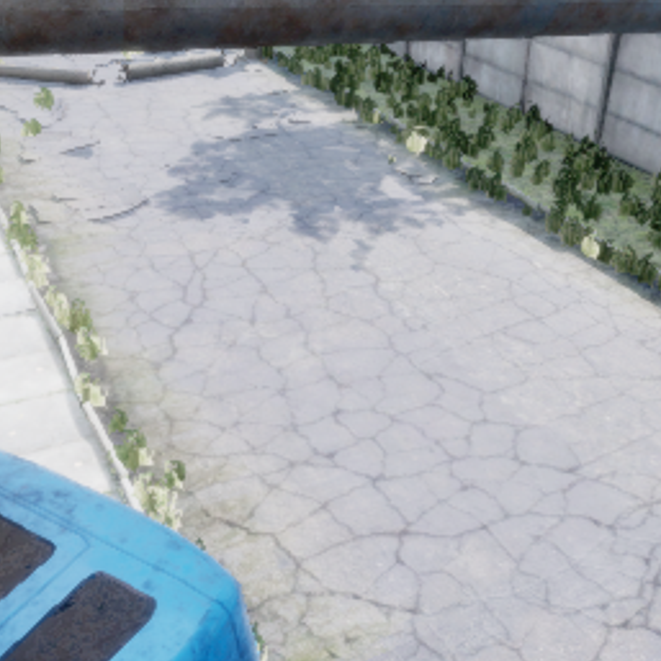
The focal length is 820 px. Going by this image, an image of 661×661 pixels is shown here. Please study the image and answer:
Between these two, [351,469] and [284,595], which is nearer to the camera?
[284,595]

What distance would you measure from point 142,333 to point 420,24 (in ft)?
24.8

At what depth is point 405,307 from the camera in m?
12.1

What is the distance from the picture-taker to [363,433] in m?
9.46

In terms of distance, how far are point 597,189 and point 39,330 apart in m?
11.1

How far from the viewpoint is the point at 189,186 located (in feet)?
52.2

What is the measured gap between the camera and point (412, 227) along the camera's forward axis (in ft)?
48.1

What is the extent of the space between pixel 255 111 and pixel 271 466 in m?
13.2

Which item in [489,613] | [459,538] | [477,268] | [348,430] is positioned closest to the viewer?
[489,613]

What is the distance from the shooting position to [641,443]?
9352mm

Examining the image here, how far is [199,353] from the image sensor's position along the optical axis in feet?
35.7

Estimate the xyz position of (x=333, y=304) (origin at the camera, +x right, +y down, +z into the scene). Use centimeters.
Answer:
(11, -35, 1211)

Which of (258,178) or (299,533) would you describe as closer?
(299,533)

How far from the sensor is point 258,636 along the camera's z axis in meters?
6.74

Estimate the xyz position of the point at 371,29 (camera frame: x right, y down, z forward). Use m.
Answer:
(0.25, -1.59, 4.47)

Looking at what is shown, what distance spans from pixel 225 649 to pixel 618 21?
4356mm

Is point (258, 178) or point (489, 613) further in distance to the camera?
point (258, 178)

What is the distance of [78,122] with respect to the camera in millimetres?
18893

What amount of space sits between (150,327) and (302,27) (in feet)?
25.0

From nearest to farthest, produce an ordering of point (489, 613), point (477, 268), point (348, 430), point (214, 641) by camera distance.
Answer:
point (214, 641) < point (489, 613) < point (348, 430) < point (477, 268)

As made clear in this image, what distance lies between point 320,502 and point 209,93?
15.3 m

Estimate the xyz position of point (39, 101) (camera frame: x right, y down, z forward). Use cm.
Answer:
(-635, -507, 1969)

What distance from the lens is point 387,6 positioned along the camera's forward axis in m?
4.38
